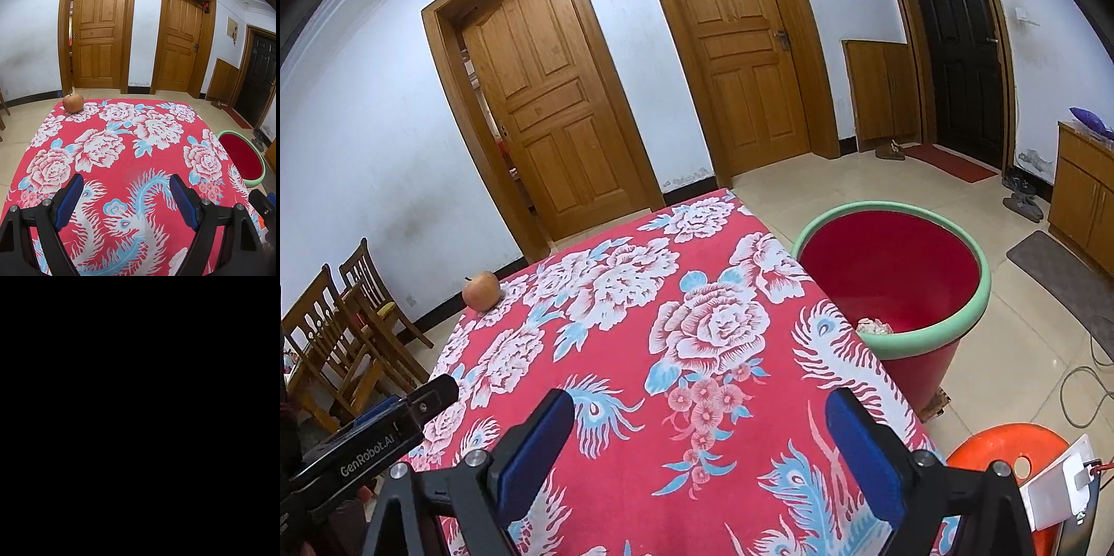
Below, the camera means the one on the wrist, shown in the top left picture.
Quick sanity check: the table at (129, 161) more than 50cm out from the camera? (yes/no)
no
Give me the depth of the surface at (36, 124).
115cm
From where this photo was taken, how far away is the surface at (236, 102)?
223cm
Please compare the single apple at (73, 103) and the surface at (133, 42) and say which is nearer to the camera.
the single apple at (73, 103)
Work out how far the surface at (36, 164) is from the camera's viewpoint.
22cm
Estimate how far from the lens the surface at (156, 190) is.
22cm
